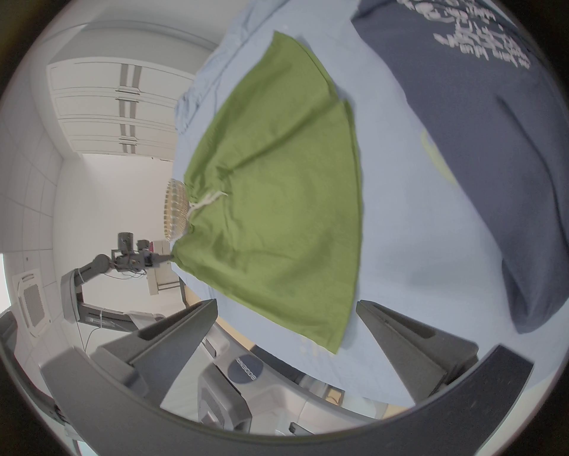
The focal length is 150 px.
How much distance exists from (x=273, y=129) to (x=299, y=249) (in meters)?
0.154

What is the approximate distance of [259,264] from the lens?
0.711 feet

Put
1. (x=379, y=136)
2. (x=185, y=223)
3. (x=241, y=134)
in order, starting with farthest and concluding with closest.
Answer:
1. (x=185, y=223)
2. (x=241, y=134)
3. (x=379, y=136)

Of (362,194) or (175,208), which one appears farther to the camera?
(175,208)

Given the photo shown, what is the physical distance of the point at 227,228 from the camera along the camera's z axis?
0.287 m

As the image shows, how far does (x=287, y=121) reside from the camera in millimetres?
164

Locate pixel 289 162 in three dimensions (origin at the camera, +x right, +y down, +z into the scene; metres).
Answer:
(0.008, -0.082, 0.184)

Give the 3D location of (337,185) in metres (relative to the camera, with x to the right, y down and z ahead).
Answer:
(0.052, -0.041, 0.142)

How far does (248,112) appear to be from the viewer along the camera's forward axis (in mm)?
245

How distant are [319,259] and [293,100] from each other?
0.647 ft

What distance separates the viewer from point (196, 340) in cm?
6.3

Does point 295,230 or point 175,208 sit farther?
point 175,208

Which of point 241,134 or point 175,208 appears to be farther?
point 175,208

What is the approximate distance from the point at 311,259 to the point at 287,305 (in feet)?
0.236

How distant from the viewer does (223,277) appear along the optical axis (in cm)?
29.7

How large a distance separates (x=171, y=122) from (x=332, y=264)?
6.565 ft

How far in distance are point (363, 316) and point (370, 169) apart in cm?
11.7

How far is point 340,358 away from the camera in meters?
0.131

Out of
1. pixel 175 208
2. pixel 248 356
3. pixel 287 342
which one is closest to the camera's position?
pixel 287 342

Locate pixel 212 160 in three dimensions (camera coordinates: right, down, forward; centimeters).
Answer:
(-16.5, -15.6, 32.0)

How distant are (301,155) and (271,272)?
152 millimetres

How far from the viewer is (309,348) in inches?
6.30

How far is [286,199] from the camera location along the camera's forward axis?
0.190 meters
